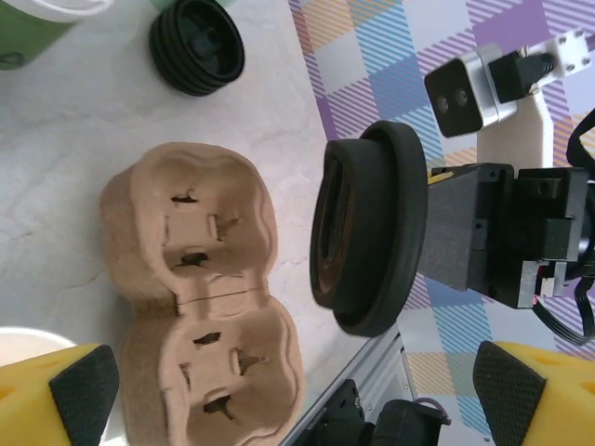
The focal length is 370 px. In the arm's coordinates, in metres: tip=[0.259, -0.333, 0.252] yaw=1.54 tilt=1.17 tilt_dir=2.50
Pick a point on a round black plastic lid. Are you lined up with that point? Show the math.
Round black plastic lid: at (367, 242)
Where the gripper would land if lowered straight down: left of the picture
Error right in the picture ≈ 0.029 m
Error up in the picture ≈ 0.038 m
Picture right, in the arm's axes = (cos(yaw), sin(yaw)) = (cos(1.54), sin(1.54)) = (0.031, 1.000)
Picture up, in the arm's axes = (-sin(yaw), cos(yaw)) = (-1.000, 0.031)
Move = error right * picture right + error up * picture up = 0.029 * (0.031, 1.000) + 0.038 * (-1.000, 0.031) = (-0.037, 0.030) m
Goal = tip + move = (0.259, -0.333) + (-0.037, 0.030) = (0.222, -0.303) m
Distance to move = sqrt((-0.037)^2 + 0.030^2) = 0.048 m
Lined up (within 0.02 m)? 0.048 >= 0.02, so no
